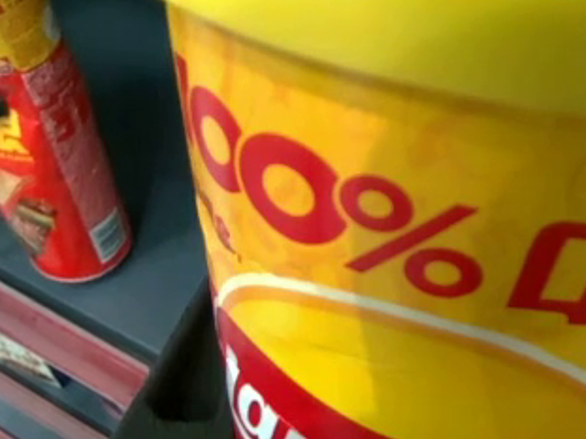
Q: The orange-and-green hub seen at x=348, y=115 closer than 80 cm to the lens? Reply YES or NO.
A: No orange-and-green hub in this image.
Q: Any idea how far the point at x=70, y=16 is from the dark grey metal shelf seen at x=142, y=161? (Unit: centimetres)
A: 21.9
Q: When you look at this picture and think about how far things are from the camera, which would you say is nearer, the point at x=55, y=189 or the point at x=117, y=0?
A: point at x=55, y=189
